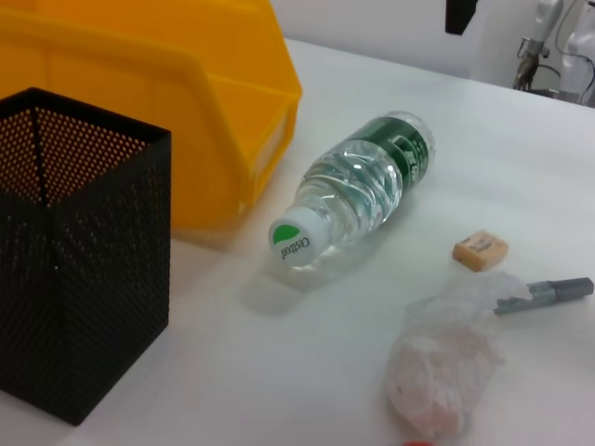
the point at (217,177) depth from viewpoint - 33 cm
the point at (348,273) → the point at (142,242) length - 15 cm
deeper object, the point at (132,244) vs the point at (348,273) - the point at (348,273)
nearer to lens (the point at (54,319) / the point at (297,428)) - the point at (54,319)
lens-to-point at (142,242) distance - 24 cm
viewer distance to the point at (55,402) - 24 cm
